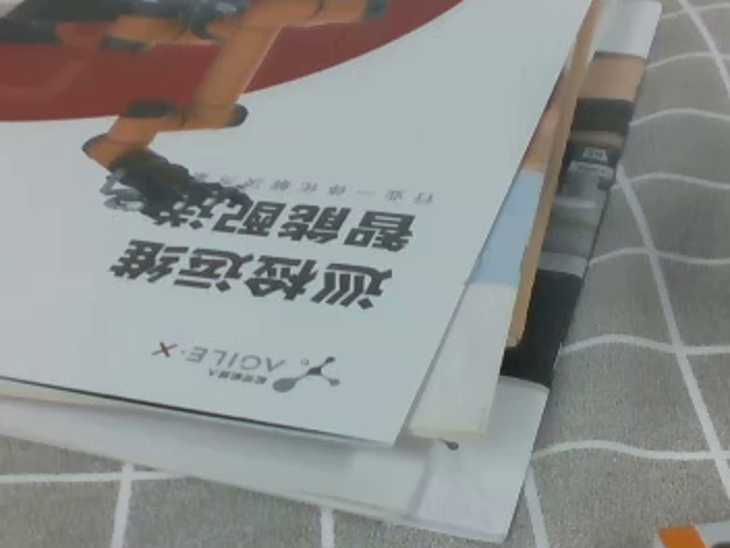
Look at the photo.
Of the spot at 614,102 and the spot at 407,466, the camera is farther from the spot at 614,102.
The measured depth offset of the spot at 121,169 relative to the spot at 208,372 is 3.3 inches.
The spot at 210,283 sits 13.2 inches from the camera.
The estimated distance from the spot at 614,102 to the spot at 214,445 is 8.1 inches.
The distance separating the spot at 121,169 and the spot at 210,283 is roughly 2.8 inches.
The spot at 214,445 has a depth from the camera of 11.9 inches.
